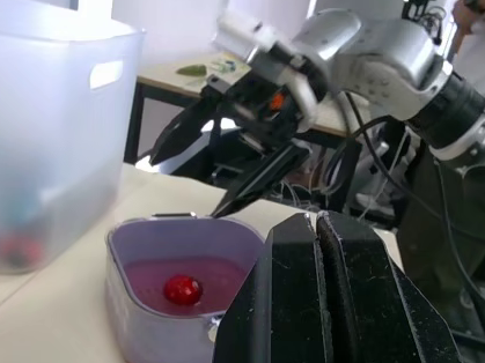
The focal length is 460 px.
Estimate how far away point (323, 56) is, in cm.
34.6
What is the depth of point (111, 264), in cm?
36.1
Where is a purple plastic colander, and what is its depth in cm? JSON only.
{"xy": [164, 338], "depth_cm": 31.7}
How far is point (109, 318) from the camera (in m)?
0.405
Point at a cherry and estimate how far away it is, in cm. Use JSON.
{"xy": [183, 290], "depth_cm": 39.4}
